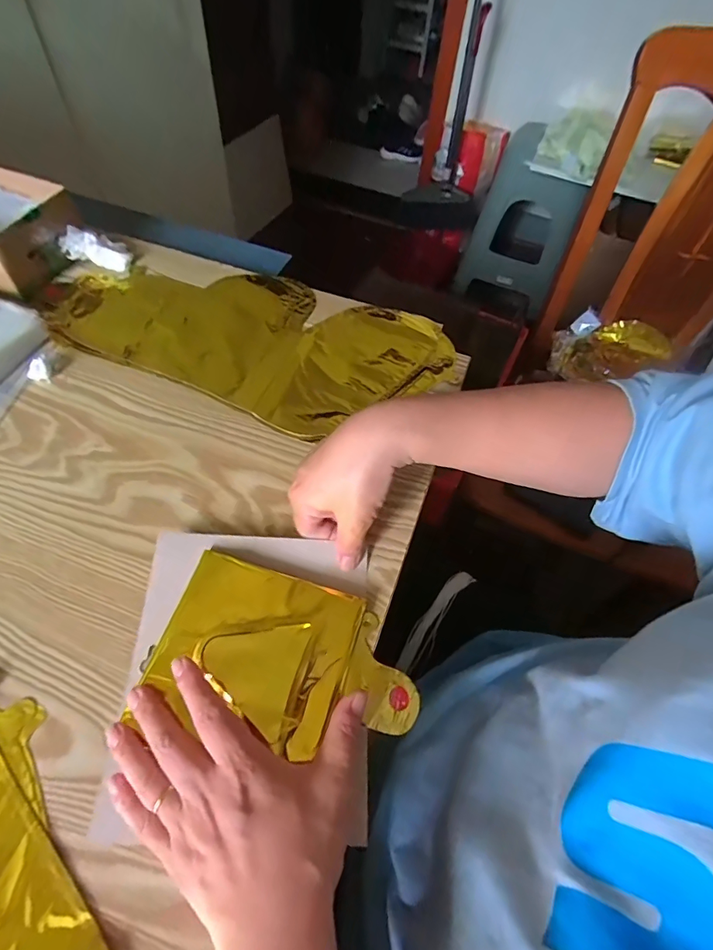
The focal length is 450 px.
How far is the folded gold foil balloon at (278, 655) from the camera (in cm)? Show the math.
Opposite edges: (162, 632), (417, 716)
Physical span: about 19.1 cm
Apparent span = sqrt((417 - 162)^2 + (716 - 632)^2) = 268 px
Depth = focal length * physical span / apparent span = 450 * 19.1 / 268 = 32.1 cm
